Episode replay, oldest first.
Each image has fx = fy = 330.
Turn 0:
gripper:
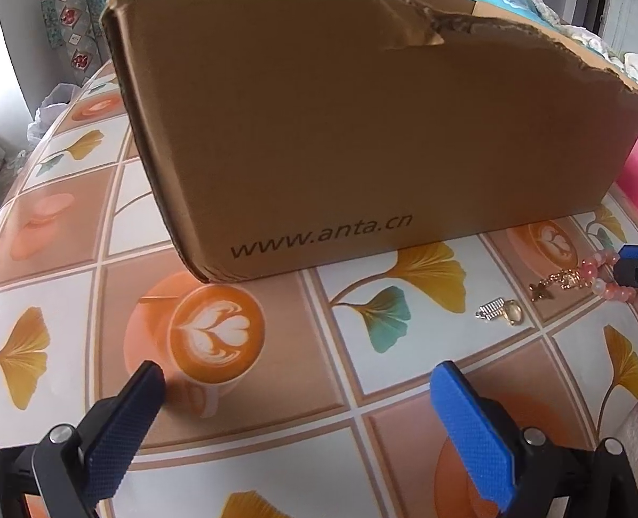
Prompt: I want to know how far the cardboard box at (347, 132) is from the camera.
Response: 9.4 cm

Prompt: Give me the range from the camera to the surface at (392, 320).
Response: 13.1 cm

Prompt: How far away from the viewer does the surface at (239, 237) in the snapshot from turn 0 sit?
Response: 11.6 cm

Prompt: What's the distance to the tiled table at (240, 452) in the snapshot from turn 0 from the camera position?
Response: 9.4 cm

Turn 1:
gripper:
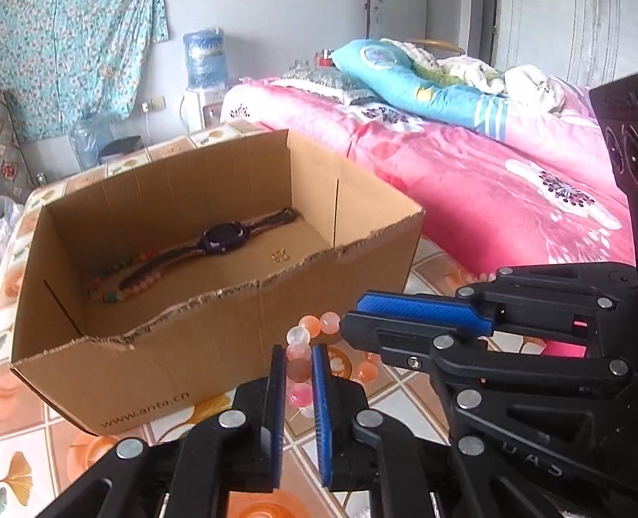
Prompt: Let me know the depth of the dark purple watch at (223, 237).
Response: 36.1 cm

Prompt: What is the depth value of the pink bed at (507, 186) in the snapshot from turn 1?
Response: 44.9 cm

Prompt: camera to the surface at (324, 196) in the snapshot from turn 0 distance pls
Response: 11.3 cm

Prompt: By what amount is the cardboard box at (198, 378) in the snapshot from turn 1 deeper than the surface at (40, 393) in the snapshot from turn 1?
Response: 7.3 cm

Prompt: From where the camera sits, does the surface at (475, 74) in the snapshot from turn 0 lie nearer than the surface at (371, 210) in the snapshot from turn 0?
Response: yes

